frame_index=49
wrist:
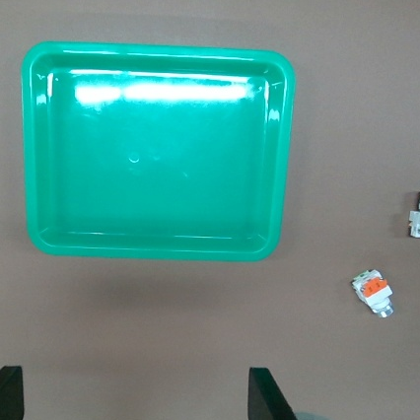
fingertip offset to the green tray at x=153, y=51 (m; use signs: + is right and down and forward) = [0.001, -0.248, 0.308]
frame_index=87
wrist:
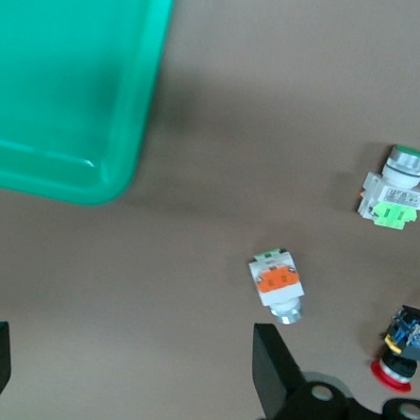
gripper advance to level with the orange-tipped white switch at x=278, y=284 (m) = 0.185
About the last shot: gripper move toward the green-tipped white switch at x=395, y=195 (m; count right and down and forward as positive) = [0.194, -0.034, 0.159]
